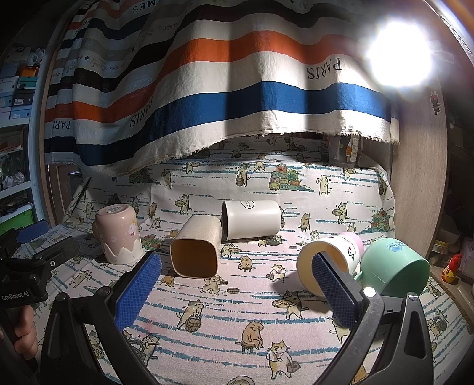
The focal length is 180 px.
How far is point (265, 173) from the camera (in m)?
0.417
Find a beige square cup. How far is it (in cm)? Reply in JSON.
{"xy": [195, 248], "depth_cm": 24.1}
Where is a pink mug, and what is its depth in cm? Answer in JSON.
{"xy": [114, 226], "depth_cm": 24.6}
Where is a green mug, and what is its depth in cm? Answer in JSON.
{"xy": [384, 270], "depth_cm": 14.5}
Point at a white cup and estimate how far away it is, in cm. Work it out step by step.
Location: (246, 218)
Endpoints: (251, 201), (251, 237)
Size in the image = 237 - 201 = 36 px
Physical size ≈ 7.3 cm
Distance from the camera = focal length * physical size / size in the image = 180 * 7.3 / 36 = 36.5 cm
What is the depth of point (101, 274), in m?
0.226
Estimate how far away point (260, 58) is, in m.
0.289
